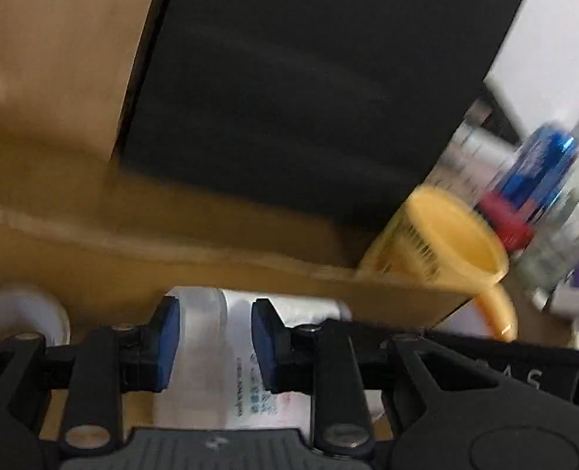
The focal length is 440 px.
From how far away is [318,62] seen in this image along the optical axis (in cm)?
29.5

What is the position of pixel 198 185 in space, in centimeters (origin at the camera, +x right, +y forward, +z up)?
(-7.1, 33.8, 3.8)

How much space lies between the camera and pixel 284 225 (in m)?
0.361

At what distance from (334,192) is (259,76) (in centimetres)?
12.4

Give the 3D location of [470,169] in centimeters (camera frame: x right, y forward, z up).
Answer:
(18.4, 41.5, 6.2)

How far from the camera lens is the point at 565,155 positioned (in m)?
0.514

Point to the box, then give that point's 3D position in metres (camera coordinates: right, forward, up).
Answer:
(132, 255), at (-0.068, 0.185, -0.010)

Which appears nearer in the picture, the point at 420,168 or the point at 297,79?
the point at 297,79

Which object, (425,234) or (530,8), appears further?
(530,8)

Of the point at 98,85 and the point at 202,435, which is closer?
the point at 202,435

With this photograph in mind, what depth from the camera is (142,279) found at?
0.195 meters

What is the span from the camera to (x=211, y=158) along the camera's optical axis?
1.068 feet

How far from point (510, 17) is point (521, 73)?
0.696 feet

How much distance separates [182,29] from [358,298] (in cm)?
20.1

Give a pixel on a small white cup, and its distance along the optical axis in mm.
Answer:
(17,317), 175 mm

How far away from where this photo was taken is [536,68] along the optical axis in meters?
0.473

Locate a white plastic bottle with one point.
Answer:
(221, 308)

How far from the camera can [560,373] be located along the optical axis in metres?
0.168

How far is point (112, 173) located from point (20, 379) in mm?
262

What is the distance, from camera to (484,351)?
179 millimetres
